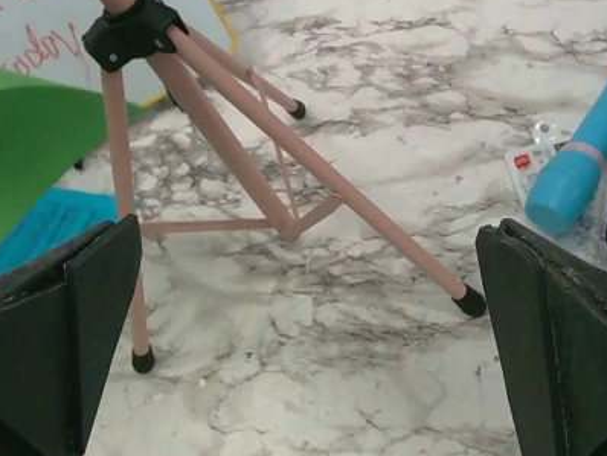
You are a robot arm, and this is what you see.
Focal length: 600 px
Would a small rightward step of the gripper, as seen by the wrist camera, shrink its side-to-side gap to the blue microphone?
yes

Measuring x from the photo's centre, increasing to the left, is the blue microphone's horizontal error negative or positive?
negative

